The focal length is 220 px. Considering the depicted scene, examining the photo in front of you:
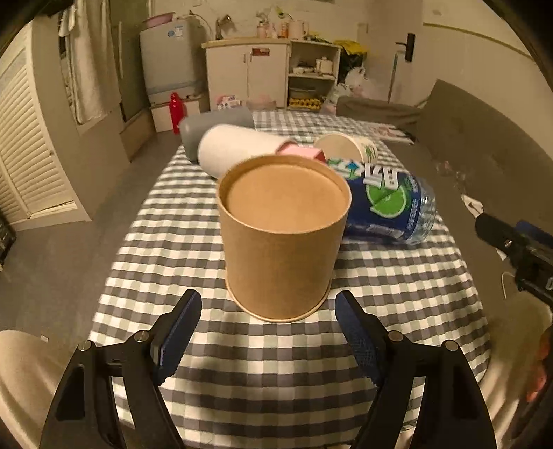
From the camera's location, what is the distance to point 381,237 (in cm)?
19.1

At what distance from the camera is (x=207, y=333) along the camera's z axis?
131 millimetres

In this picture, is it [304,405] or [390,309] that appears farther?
[390,309]

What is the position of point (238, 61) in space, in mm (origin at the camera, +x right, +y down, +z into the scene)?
(-308, -1410, 1424)

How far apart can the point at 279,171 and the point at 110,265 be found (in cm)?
93.9

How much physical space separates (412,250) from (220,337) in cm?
19.9

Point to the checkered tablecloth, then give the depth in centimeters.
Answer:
[241,364], 11.7 centimeters

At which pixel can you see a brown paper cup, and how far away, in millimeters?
(281,235), 91 millimeters

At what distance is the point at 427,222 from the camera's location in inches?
6.25

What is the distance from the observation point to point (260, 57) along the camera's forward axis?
56.10 inches

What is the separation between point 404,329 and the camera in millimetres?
135

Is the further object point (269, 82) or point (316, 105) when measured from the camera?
point (316, 105)

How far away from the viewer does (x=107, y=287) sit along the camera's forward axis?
145mm

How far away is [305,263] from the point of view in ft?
0.344

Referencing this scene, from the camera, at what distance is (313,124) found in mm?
419

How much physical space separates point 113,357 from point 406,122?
1450mm

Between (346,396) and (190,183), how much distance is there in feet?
0.895

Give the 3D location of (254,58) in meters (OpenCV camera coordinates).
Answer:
(-0.171, -1.426, 1.428)

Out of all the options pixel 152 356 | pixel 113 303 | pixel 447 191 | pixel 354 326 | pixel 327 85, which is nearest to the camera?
pixel 152 356
